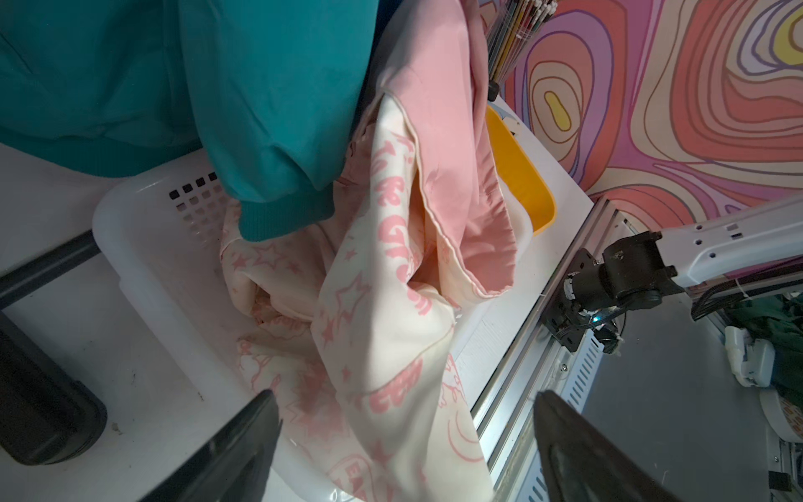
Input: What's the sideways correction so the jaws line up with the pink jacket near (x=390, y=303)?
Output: Close to 0.2 in left.
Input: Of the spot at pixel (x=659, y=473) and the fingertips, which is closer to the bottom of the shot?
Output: The spot at pixel (x=659, y=473) is nearer the bottom of the shot than the fingertips.
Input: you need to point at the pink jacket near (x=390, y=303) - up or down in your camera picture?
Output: Up, as the camera sees it.
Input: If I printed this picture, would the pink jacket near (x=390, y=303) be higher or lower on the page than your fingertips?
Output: The pink jacket near (x=390, y=303) is higher in the picture.
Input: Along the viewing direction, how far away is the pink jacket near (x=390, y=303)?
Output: The depth is 4.1 in.
